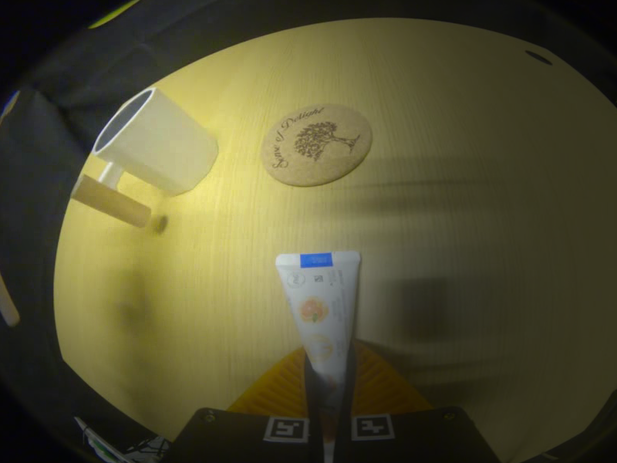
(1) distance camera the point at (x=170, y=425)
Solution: 15.4 centimeters
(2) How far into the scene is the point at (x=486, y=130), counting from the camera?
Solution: 15.4 centimeters
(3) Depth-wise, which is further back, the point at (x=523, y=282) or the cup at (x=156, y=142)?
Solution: the cup at (x=156, y=142)
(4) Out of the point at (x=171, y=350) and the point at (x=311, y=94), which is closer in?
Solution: the point at (x=171, y=350)
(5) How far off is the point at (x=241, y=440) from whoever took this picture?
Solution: 5.2 centimeters
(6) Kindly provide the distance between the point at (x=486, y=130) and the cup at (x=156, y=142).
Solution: 25.4 centimeters
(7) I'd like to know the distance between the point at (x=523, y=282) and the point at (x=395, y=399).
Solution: 11.6 centimeters
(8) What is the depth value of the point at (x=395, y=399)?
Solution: 7.7 centimeters
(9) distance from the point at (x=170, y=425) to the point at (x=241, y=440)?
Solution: 21.6 centimeters
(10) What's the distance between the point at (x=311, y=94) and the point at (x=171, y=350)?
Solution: 29.8 centimeters
